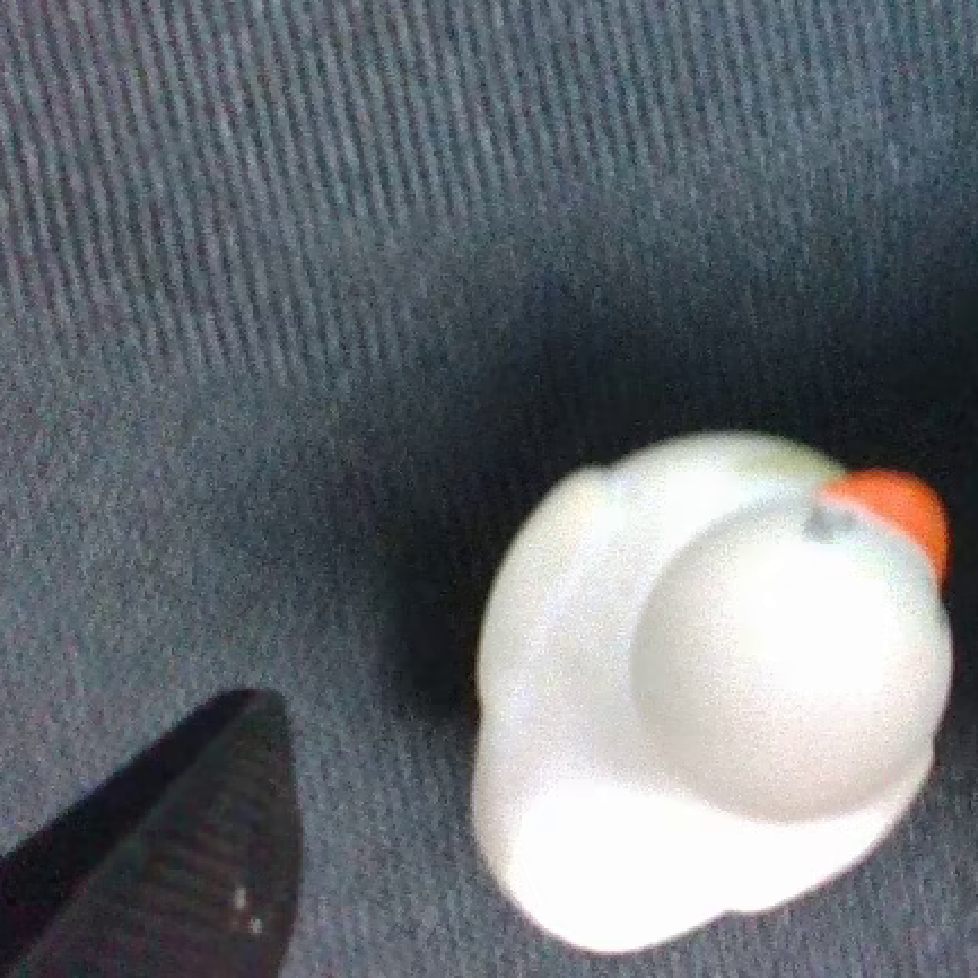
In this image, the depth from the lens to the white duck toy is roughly 11.1 centimeters.
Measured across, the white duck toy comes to 4.1 centimeters.
